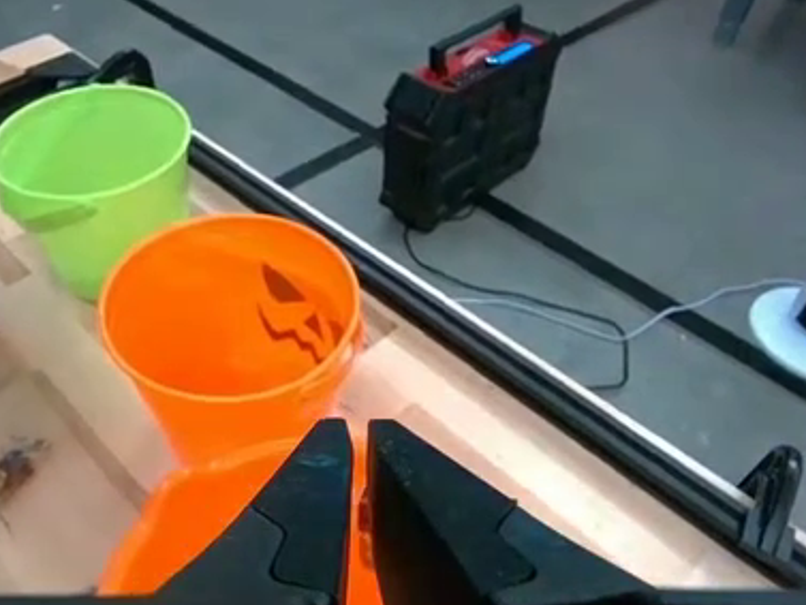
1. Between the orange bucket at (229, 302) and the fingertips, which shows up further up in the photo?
the orange bucket at (229, 302)
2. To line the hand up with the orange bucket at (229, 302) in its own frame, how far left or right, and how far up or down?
6.1cm left, then 8.6cm down
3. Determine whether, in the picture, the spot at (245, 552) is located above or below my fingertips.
below
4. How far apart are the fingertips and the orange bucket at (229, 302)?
37.3cm
